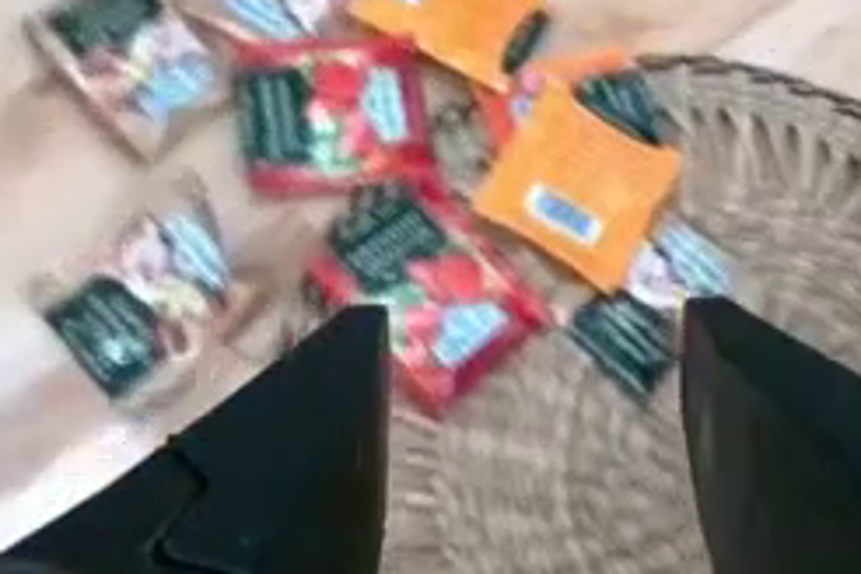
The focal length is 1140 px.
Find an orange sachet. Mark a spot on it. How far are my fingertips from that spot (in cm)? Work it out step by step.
Where the fingertips would meet: pixel (545, 359), depth ≈ 11.0 cm
Orange sachet: pixel (579, 183), depth ≈ 46.0 cm
Forward = object depth - fingertip depth = 46.0 - 11.0 = 35.0 cm
Right of the fingertips ≈ 4.6 cm
Down from the fingertips ≈ -1.0 cm
Total distance = √(forward² + right² + down²) = √(35.0² + 4.6² + (-1.0)²) = 35.3 cm
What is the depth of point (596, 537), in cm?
41.0
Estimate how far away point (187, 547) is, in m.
0.062
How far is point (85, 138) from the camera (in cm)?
43.7
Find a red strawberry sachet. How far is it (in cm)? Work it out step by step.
Location: (407, 260)
Edges: (351, 209), (492, 368)
Size in pixels = √((492 - 351)² + (368 - 209)²) = 213 px
Physical size ≈ 8.2 cm
Depth = focal length × physical size / size in pixels = 1140 × 8.2 / 213 = 43.9 cm
